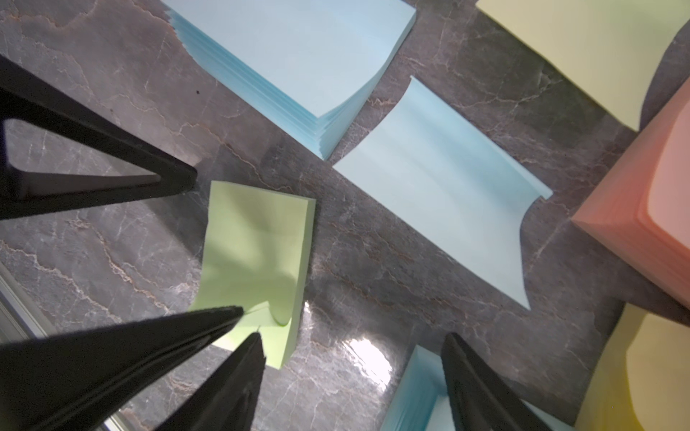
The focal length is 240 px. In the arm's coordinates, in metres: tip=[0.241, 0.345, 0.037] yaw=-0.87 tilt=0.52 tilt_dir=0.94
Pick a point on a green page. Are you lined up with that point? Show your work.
Green page: at (257, 246)
Spot straight below the gripper: (360, 317)
Gap right in the picture: about -0.049 m
Gap up in the picture: about 0.035 m
Picture right, in the arm's axes = (cos(yaw), sin(yaw)) = (cos(-0.87), sin(-0.87)) = (0.645, -0.764)
Picture up, in the arm's axes = (-sin(yaw), cos(yaw)) = (0.764, 0.645)
Move = gap right * picture right + gap up * picture up = -0.049 * (0.645, -0.764) + 0.035 * (0.764, 0.645) = (-0.005, 0.060) m
Goal = tip + move = (0.241, 0.345) + (-0.005, 0.060) = (0.236, 0.405) m
Length of the move = sqrt((-0.005)^2 + 0.060^2) = 0.060 m
Lined up (within 0.02 m)? 0.060 >= 0.02, so no
